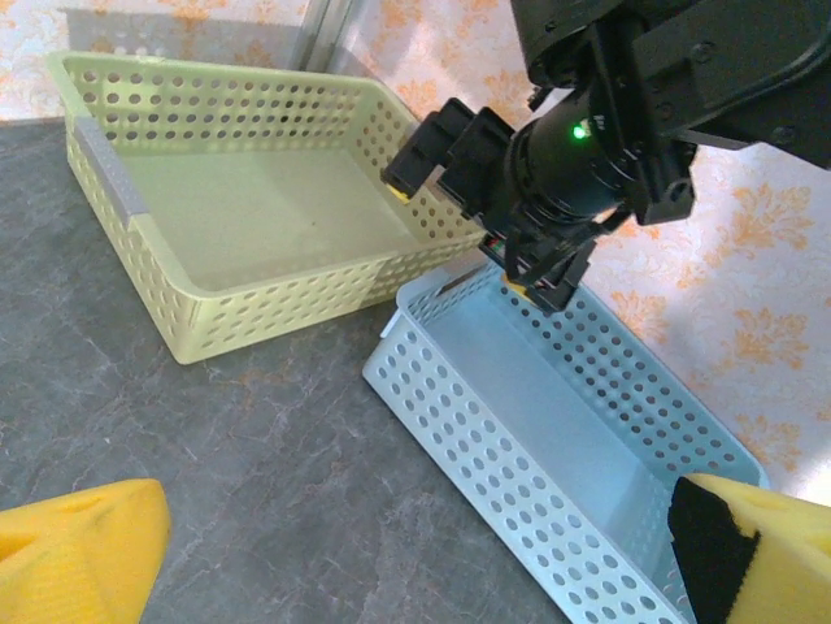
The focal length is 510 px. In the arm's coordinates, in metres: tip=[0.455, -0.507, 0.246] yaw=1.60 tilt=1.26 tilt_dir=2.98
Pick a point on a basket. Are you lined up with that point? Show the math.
Basket: pixel (243, 207)
Spot straight below the gripper: below the picture
Gap right in the picture ≈ -0.050 m
Gap up in the picture ≈ 0.322 m
Picture right, in the arm's axes = (cos(yaw), sin(yaw)) = (cos(1.60), sin(1.60)) = (-0.029, 1.000)
Picture up, in the arm's axes = (-sin(yaw), cos(yaw)) = (-1.000, -0.029)
Move = gap right · picture right + gap up · picture up = -0.050 · (-0.029, 1.000) + 0.322 · (-1.000, -0.029) = (-0.321, -0.059) m
Goal = tip + move = (0.455, -0.507) + (-0.321, -0.059) = (0.134, -0.566) m
Distance to move = √((-0.321)² + (-0.059)²) = 0.326 m
Lined up (within 0.02 m)? 0.326 ≥ 0.02, so no
